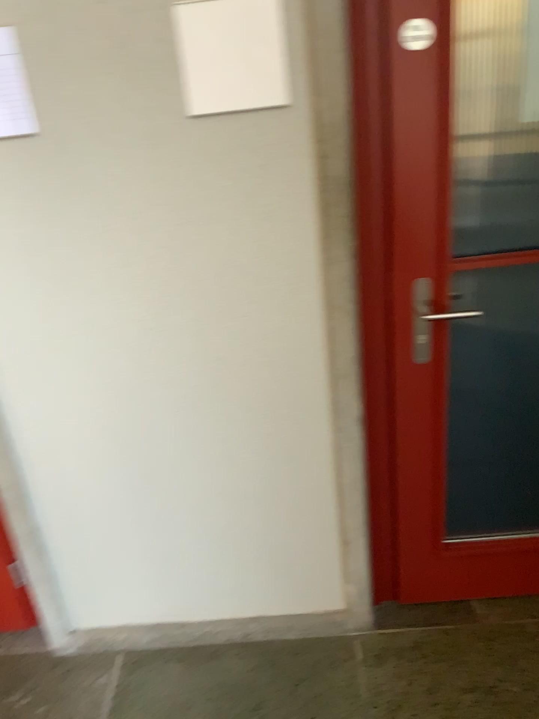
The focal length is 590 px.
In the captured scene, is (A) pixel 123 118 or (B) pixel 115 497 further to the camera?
(B) pixel 115 497

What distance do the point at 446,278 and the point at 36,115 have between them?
100 cm

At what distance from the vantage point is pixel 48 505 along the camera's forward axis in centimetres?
165

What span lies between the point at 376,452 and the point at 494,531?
1.58 feet

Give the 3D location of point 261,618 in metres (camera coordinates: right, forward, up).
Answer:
(-0.02, 1.82, -0.82)

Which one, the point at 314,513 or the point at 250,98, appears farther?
the point at 314,513

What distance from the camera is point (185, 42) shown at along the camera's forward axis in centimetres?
120

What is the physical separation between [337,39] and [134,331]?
2.61ft

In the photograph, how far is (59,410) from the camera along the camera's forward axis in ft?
5.02

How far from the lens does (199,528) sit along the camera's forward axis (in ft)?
5.55

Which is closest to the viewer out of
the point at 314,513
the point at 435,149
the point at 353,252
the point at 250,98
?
the point at 250,98

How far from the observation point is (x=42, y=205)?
4.34ft

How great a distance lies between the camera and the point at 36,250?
1361mm

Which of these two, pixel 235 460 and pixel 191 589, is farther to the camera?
pixel 191 589

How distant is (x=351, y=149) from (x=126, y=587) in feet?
4.54

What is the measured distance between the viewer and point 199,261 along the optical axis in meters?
1.38

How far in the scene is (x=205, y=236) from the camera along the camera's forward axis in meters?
1.36

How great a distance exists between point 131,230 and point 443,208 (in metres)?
0.72

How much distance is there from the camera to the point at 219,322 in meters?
1.44

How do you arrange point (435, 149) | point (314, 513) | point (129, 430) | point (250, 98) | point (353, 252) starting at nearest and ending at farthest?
point (250, 98) < point (435, 149) < point (353, 252) < point (129, 430) < point (314, 513)

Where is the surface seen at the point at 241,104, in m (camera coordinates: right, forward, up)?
(-0.06, 1.25, 0.52)

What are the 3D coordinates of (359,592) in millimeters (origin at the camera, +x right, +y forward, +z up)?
(272, 1773, -718)

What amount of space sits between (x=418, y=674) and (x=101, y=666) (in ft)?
3.08
